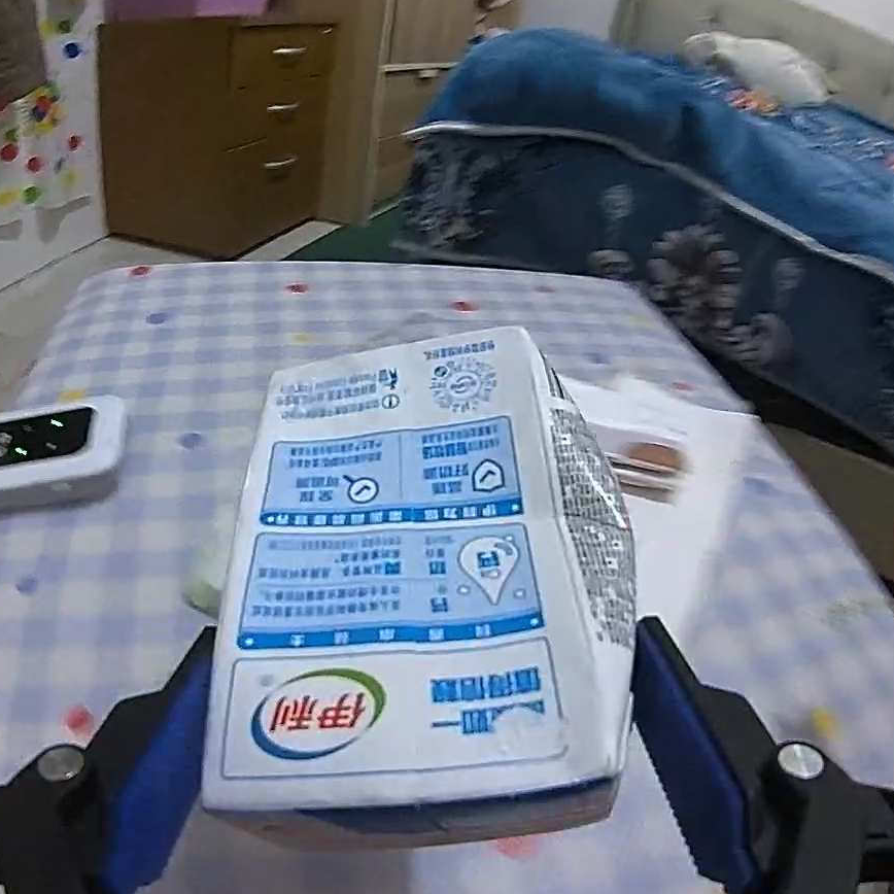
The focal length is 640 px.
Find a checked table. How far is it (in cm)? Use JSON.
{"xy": [102, 586], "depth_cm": 21.8}
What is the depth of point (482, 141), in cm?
57.4
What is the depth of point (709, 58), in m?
1.64
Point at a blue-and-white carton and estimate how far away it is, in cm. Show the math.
Position in the image: (422, 595)
Edges: (222, 574), (637, 600)
Size in the image = √((637 - 222)² + (600 - 574)²) = 416 px
Actual size ≈ 7.5 cm
Depth = focal length × actual size / size in the image = 640 × 7.5 / 416 = 11.5 cm
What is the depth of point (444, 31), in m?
1.58
